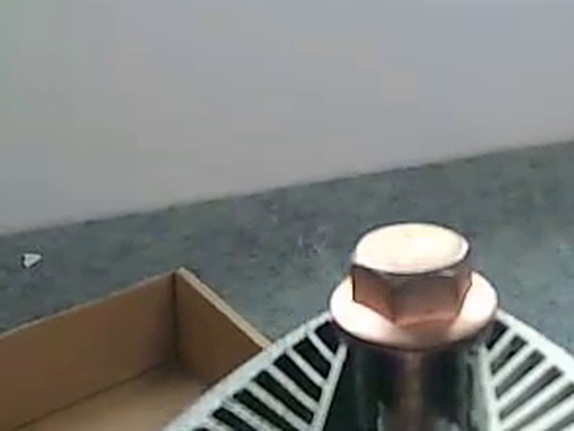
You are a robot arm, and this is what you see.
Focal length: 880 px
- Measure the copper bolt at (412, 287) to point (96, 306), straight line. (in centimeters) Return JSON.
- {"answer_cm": 28.3}
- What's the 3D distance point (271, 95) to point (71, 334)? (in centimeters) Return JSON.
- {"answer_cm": 20.5}
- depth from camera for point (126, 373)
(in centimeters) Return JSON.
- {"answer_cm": 40.6}
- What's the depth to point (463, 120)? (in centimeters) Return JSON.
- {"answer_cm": 58.8}
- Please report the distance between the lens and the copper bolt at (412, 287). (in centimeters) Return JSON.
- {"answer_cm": 11.4}
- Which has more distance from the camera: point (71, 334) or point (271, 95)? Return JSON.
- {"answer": "point (271, 95)"}
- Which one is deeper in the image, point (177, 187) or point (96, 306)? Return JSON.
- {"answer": "point (177, 187)"}
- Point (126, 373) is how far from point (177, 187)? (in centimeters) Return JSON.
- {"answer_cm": 15.7}
